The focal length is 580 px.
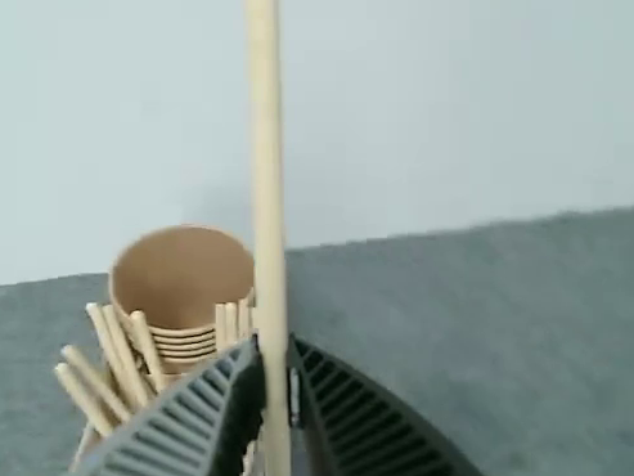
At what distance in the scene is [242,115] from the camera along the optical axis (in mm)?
463

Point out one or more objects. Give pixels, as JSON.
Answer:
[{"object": "chopstick", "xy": [262, 130]}]

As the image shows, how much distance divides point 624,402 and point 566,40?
10.81 inches

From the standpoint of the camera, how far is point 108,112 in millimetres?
444

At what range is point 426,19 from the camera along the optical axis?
1.421ft

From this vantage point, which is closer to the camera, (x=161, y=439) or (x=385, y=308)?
(x=161, y=439)

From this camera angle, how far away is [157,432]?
92 millimetres

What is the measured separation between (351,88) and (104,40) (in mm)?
185

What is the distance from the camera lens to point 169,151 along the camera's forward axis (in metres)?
0.47

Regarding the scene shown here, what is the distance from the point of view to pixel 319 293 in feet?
1.43

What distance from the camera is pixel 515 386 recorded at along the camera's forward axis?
0.41 metres

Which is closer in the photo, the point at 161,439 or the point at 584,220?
the point at 161,439

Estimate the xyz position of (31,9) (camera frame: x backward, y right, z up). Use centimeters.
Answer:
(-38.2, -18.6, 14.9)

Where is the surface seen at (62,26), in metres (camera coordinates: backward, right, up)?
(-0.392, -0.170, 0.141)

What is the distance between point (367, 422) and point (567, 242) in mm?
463

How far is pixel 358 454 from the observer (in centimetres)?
9.0

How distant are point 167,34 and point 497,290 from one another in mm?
311
